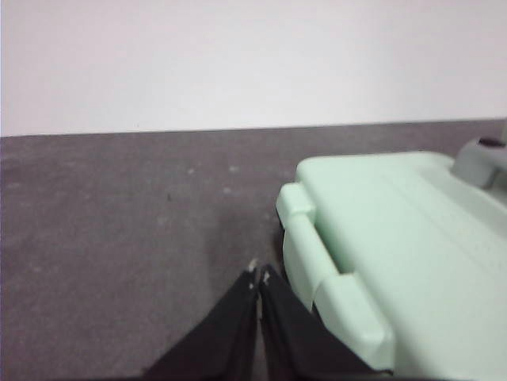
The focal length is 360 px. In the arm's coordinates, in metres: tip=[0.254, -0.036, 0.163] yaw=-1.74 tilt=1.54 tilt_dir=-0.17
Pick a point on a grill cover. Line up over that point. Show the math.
Grill cover: at (396, 239)
Spot straight below the gripper: below the image
Error right in the image: about 0.090 m
Error up in the image: about 0.093 m
Image right, in the arm's axes = (cos(yaw), sin(yaw)) = (cos(-1.74), sin(-1.74)) = (-0.168, -0.986)
Image up, in the arm's axes = (-sin(yaw), cos(yaw)) = (0.986, -0.168)
Move = error right * image right + error up * image up = 0.090 * (-0.168, -0.986) + 0.093 * (0.986, -0.168) = (0.077, -0.104) m
Goal = tip + move = (0.254, -0.036) + (0.077, -0.104) = (0.331, -0.140) m
Length of the move = sqrt(0.077^2 + (-0.104)^2) = 0.129 m
Lined up to begin with (within 0.02 m)? 0.129 >= 0.02, so no
